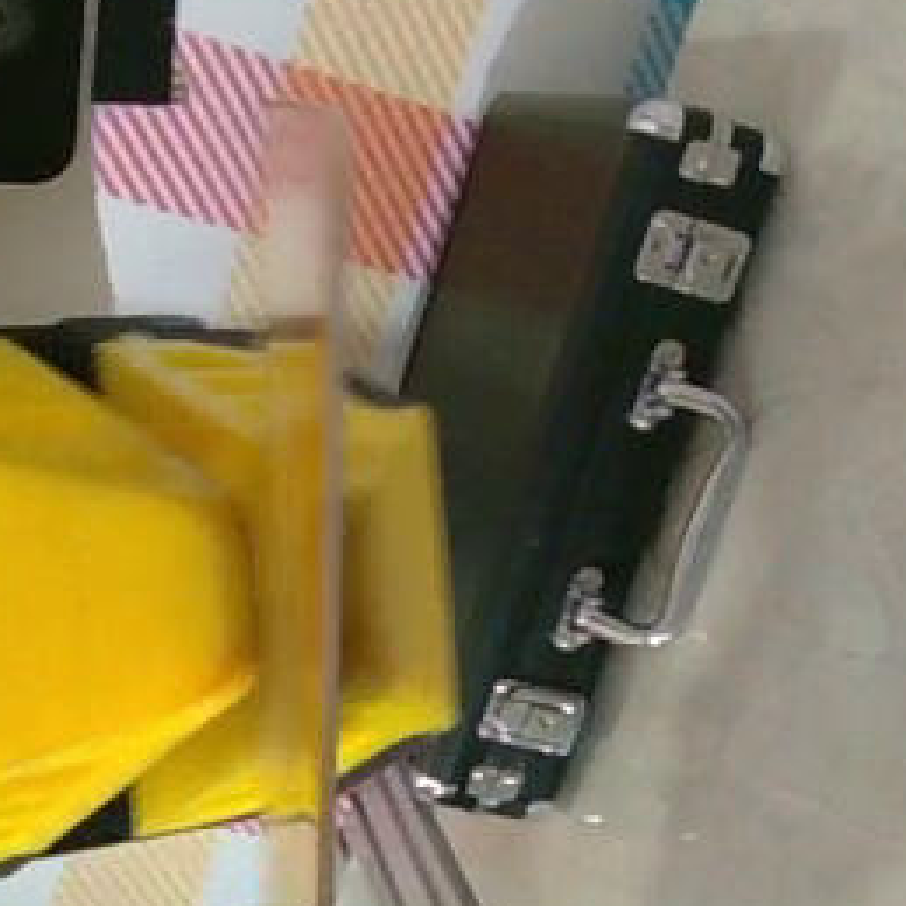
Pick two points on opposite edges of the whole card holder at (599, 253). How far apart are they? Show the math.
Actual span ≈ 29.1 cm
Edge pixels: (528, 808), (612, 103)
Span in the image = √((612 − 528)² + (808 − 103)²) = 710 px
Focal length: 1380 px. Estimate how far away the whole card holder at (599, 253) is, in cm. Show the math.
Depth = focal length × actual span / span in the image = 1380 × 29.1 / 710 = 56.6 cm
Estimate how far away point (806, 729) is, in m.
0.448
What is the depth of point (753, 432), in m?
0.514
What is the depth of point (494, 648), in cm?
55.4
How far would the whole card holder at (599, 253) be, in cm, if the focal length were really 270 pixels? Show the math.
Depth = focal length × actual span / span in the image = 270 × 29.1 / 710 = 11.1 cm
